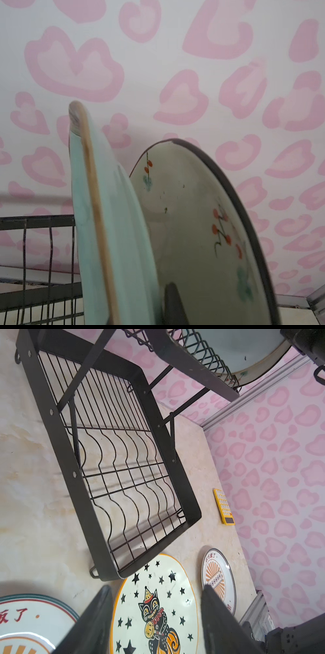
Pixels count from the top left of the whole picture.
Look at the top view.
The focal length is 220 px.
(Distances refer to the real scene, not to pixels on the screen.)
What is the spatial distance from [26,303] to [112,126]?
1.002 ft

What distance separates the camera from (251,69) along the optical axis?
0.831ft

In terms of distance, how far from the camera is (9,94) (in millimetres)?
239

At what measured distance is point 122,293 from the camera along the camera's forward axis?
64mm

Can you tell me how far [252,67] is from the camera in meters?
0.252

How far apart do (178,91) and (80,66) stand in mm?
110

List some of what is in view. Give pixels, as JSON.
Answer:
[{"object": "pale teal plate", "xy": [127, 248]}, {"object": "flowered plate", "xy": [200, 235]}]

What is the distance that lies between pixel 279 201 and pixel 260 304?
32.6 cm

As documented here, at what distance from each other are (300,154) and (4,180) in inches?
16.51

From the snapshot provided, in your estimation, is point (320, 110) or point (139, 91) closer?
point (139, 91)

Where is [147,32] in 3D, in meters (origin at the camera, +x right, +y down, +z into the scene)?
(-0.016, -0.120, 0.224)

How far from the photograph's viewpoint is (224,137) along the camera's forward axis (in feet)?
0.972

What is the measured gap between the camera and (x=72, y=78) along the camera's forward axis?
0.238 metres

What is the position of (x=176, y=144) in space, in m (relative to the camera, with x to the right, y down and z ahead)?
(0.008, -0.010, 0.141)

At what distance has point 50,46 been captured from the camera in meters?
0.220

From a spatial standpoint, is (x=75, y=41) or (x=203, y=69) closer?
(x=75, y=41)

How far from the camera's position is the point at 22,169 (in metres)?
0.291

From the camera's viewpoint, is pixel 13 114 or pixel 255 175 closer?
pixel 13 114
